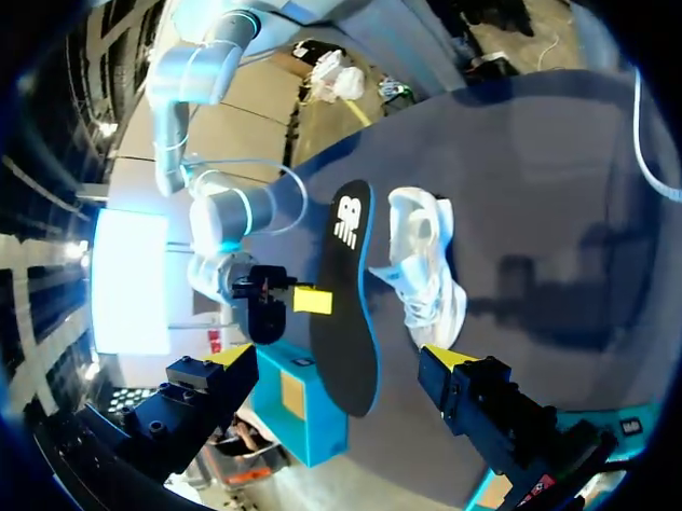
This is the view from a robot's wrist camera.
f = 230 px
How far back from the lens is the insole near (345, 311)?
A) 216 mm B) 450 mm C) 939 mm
A)

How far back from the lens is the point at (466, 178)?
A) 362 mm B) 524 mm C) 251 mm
A)

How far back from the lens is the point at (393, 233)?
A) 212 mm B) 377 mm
B)

